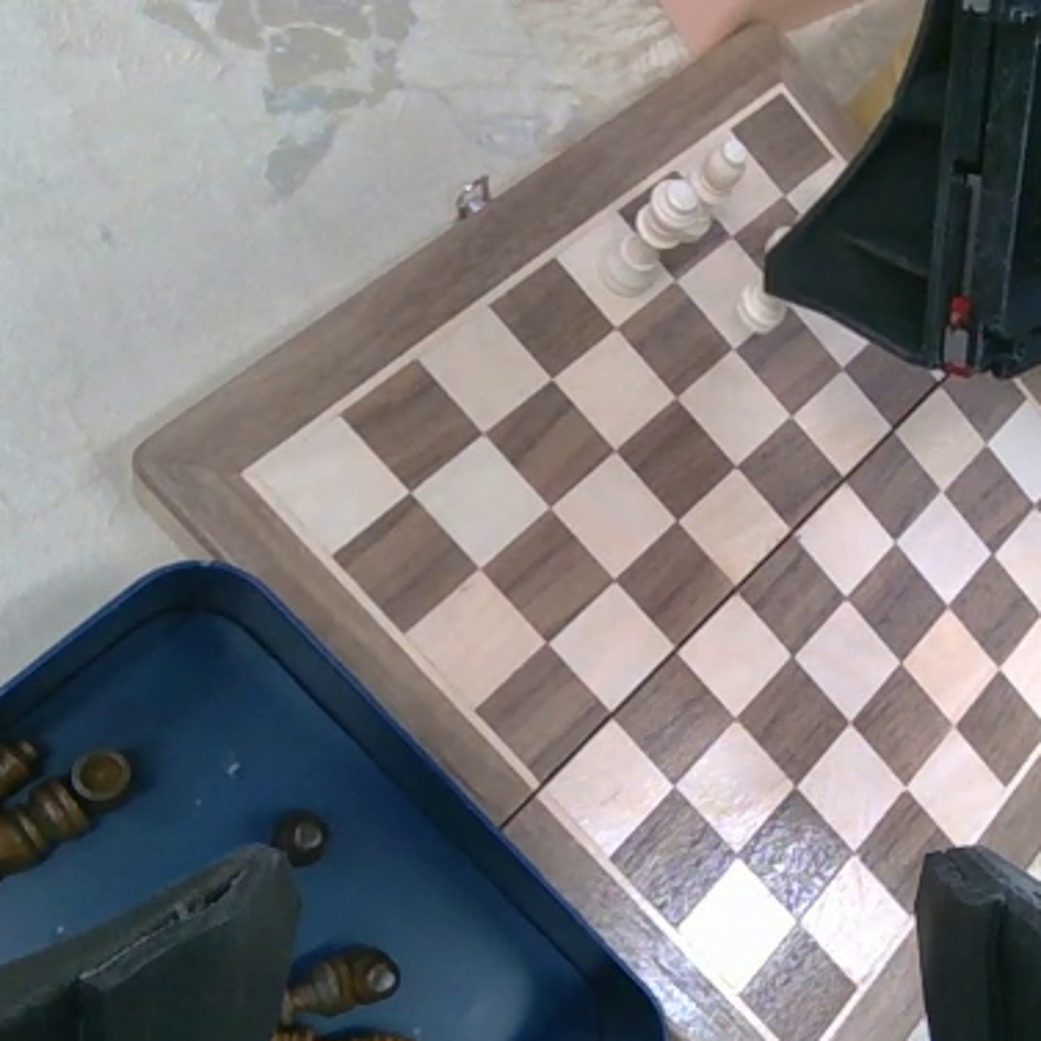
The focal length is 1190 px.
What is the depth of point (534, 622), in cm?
35.5
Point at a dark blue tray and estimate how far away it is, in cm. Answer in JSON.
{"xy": [189, 677], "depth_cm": 33.0}
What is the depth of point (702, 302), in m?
0.402
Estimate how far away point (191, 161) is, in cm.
36.3
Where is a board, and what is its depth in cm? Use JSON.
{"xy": [735, 578], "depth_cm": 38.7}
